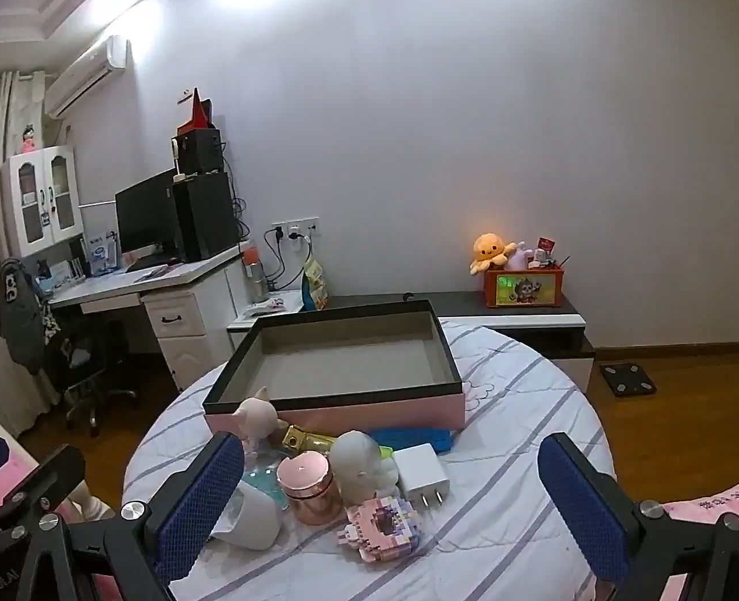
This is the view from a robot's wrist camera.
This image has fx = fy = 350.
Compare the block model at pixel (382, 530) with the white plug adapter at pixel (423, 476): which one is closer to the camera? Reply in plain English. Of the block model at pixel (382, 530) and the white plug adapter at pixel (423, 476), the lower depth value goes to the block model.
Find the distance between the rose-coloured jar at pixel (310, 485) and the camera. Give it in m. A rough figure will do. Reply in plain English. Seen from the camera, the rose-coloured jar at pixel (310, 485) lies at a depth of 0.24 metres.
Judging from the image, how far is the rose-coloured jar at pixel (310, 485) from the block model at pixel (382, 530)? Give it in m. A rough figure will do. Reply in plain English. Measured in 3D, the distance from the rose-coloured jar at pixel (310, 485) to the block model at pixel (382, 530) is 0.06 metres.
Can you measure point (625, 350) to the white plug adapter at pixel (423, 476)? Give it in m. A rough figure will do. Reply in plain English. The 3D distance between point (625, 350) and the white plug adapter at pixel (423, 476) comes to 1.79 metres.
What is the true 3D distance from point (545, 572) to point (684, 293)? Give it in m. A rough figure will do. Reply in plain English. In the real scene, point (545, 572) and point (684, 293) are separated by 1.94 metres, point to point.
Using depth, how far is point (199, 226) from point (572, 113)? Give it in m. A rough figure will do. Reply in plain English. The vector from point (199, 226) to point (572, 113) has a length of 1.67 metres.
